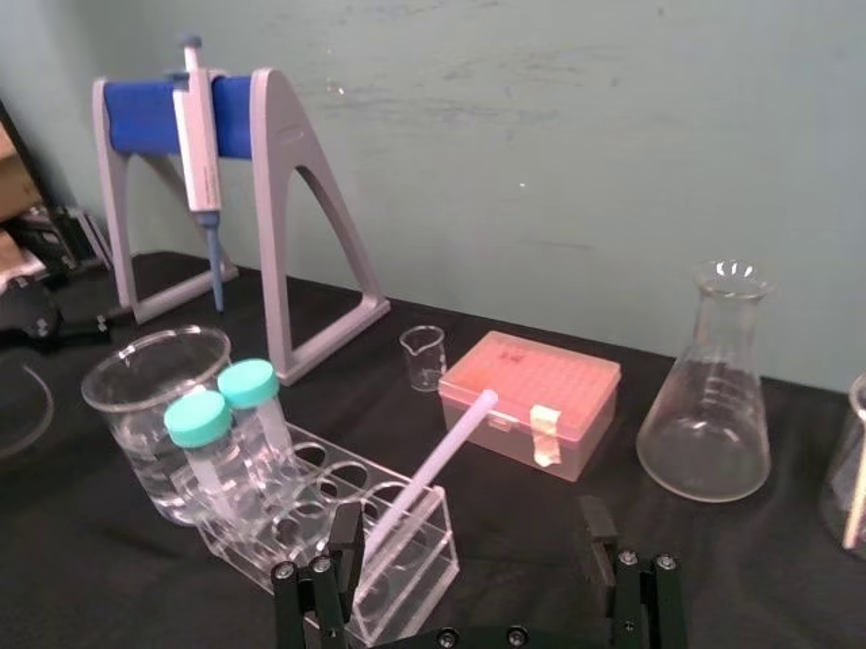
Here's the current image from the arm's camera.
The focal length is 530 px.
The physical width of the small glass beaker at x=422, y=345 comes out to 0.034 metres.
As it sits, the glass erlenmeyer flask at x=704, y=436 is 0.147 metres tall.
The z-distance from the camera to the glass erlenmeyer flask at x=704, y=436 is 0.341 metres.
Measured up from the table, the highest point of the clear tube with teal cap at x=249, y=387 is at 0.122 metres.
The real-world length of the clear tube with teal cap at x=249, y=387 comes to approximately 0.076 metres.
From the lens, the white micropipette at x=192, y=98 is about 0.453 metres away.
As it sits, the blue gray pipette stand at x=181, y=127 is 0.265 metres tall.
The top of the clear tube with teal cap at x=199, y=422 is 0.122 metres above the table.
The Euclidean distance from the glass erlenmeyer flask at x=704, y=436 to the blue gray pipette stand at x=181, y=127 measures 0.480 metres.
